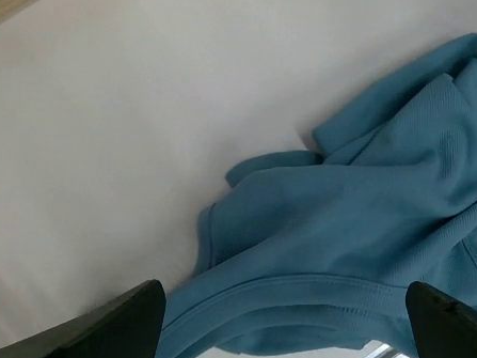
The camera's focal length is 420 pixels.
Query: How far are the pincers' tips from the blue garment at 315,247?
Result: 113 mm
